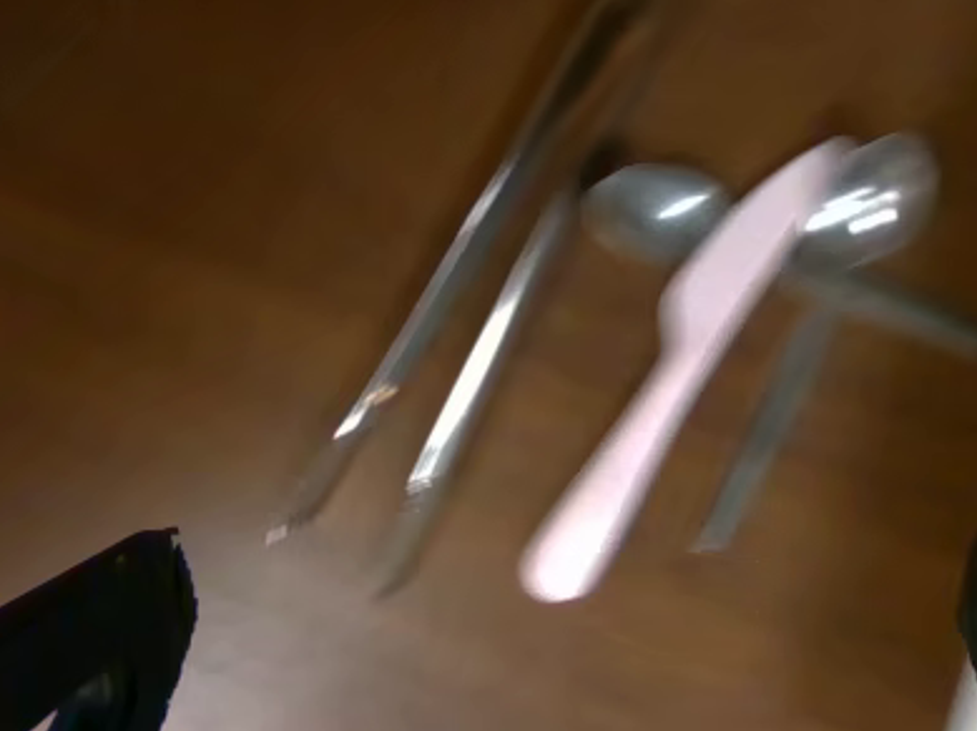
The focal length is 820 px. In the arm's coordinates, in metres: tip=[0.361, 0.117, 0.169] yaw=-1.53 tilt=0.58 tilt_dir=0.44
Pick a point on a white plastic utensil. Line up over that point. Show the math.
White plastic utensil: pixel (722, 280)
Spot straight below the gripper: (715, 425)
Error right in the image ~ 0.003 m
Error up in the image ~ 0.047 m
Image right, in the arm's axes = (cos(yaw), sin(yaw)) = (cos(-1.53), sin(-1.53)) = (0.041, -0.999)
Image up, in the arm's axes = (-sin(yaw), cos(yaw)) = (0.999, 0.041)
Move = error right * image right + error up * image up = 0.003 * (0.041, -0.999) + 0.047 * (0.999, 0.041) = (0.047, -0.001) m
Target = tip + move = (0.361, 0.117) + (0.047, -0.001) = (0.408, 0.116) m
Distance to move = sqrt(0.047**2 + (-0.001)**2) = 0.047 m
Lined up already (within 0.02 m)? 0.047 >= 0.02, so no
